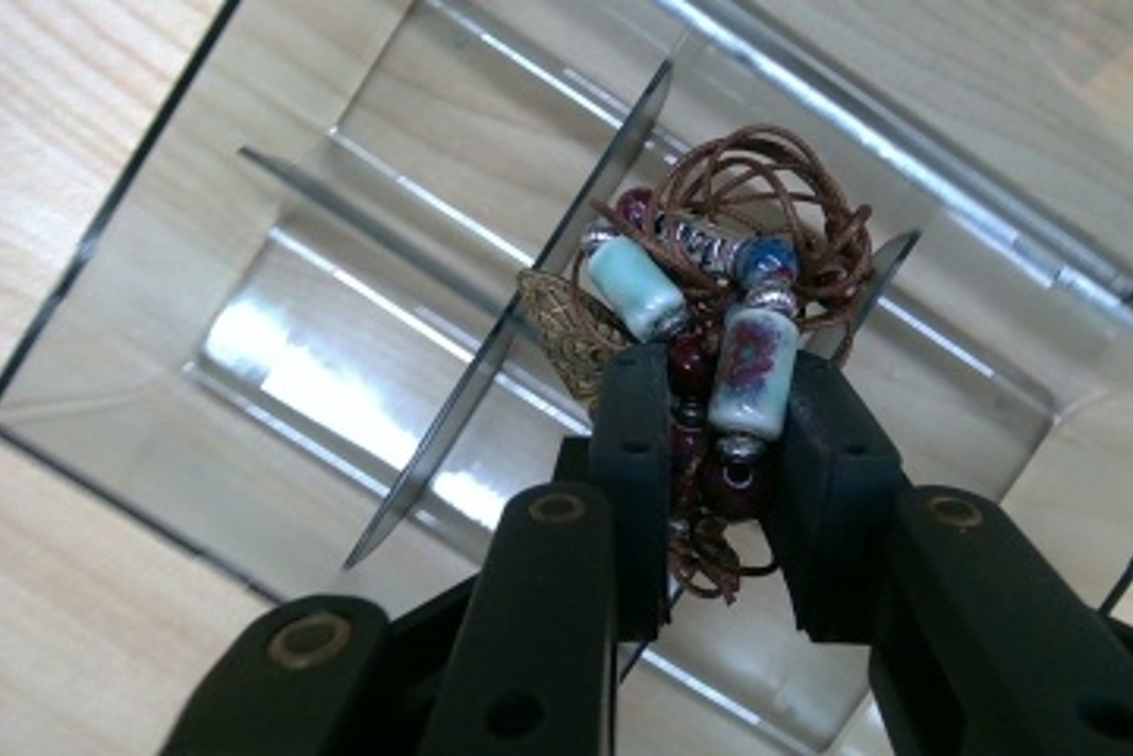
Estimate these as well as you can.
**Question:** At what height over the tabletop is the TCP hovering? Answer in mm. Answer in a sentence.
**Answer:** To bring its tips level with the tabletop, the hand must descend 50 mm.

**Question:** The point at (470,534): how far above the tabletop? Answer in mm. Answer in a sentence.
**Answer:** Relative to the tabletop, the height of the point at (470,534) is 0 mm.

